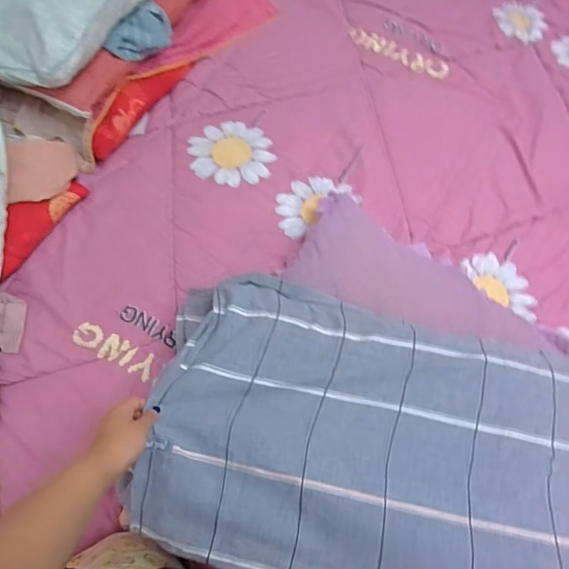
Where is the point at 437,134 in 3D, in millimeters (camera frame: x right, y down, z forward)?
(329, -319, 1044)

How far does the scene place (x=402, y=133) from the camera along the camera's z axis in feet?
3.430

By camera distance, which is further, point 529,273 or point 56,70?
point 529,273

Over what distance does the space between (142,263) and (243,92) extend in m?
0.474

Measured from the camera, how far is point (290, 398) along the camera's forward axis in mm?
594

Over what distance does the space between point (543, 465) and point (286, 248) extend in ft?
1.867

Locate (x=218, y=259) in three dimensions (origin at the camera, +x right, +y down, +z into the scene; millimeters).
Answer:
(-131, -46, 930)

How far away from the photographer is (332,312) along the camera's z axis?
677 millimetres

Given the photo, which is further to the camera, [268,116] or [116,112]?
[268,116]

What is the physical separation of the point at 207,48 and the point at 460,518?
3.502 feet

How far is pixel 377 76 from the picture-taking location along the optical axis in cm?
113.8

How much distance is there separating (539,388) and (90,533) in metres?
0.716

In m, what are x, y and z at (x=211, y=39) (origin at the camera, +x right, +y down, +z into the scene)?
(-0.166, -0.554, 1.119)

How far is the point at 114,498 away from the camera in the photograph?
0.757 m

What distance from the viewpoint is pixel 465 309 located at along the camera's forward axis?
742 mm

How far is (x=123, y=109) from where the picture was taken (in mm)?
962

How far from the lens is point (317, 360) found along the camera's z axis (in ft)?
2.042

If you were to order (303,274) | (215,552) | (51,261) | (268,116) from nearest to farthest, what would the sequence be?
(215,552) → (303,274) → (51,261) → (268,116)

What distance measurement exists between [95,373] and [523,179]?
95.0 cm

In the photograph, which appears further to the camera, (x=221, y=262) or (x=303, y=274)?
(x=221, y=262)

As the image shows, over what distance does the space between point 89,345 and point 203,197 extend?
0.370 meters

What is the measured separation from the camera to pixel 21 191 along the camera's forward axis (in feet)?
2.794

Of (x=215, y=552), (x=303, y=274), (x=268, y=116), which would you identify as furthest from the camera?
(x=268, y=116)
